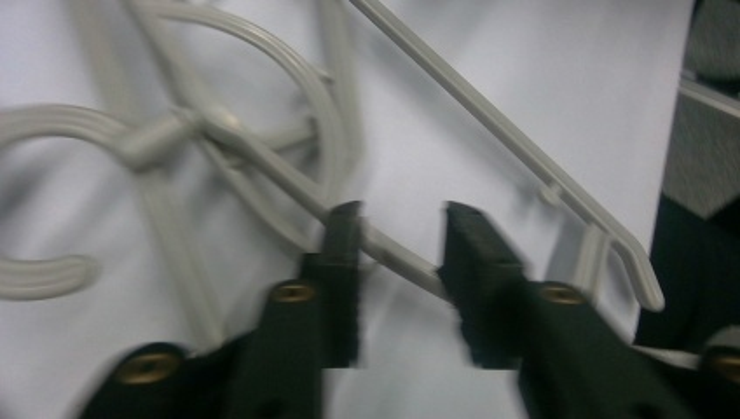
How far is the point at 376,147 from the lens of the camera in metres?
0.185

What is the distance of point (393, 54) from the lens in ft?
0.690

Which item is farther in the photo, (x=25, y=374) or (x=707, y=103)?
(x=707, y=103)

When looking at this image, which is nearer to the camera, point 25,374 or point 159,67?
point 25,374

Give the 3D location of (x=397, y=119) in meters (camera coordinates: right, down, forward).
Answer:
(0.014, -0.046, 0.193)

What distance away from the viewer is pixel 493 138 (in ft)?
0.636

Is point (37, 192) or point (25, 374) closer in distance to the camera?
point (25, 374)

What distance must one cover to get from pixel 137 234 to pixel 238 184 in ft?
0.153

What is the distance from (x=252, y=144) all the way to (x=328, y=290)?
3.85 inches

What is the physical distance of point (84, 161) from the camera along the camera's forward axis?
168mm

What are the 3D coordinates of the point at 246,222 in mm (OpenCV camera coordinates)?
(-53, 6, 164)

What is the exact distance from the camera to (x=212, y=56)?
19.8cm

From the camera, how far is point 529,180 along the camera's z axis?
18.6 centimetres

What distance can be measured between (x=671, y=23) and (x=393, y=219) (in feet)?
0.760

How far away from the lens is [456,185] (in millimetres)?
181

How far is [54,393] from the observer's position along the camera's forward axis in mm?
132

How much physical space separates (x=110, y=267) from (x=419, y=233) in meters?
0.128
